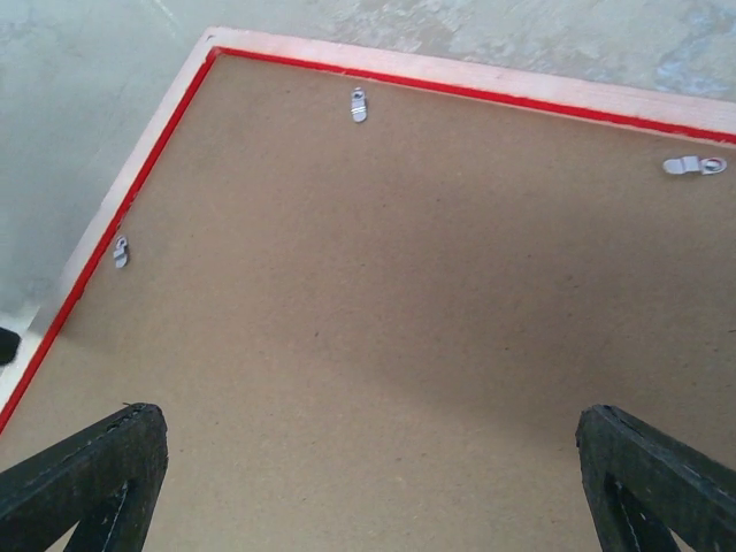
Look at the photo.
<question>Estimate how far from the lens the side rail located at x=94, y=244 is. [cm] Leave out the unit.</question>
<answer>27</answer>
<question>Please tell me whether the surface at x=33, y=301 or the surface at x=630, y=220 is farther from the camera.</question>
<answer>surface at x=33, y=301</answer>
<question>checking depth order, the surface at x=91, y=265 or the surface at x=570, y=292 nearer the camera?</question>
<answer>surface at x=570, y=292</answer>
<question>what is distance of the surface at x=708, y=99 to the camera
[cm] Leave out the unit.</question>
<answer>19</answer>
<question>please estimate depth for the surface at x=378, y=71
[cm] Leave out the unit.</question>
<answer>25</answer>
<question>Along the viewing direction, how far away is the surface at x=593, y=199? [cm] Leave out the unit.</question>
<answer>20</answer>
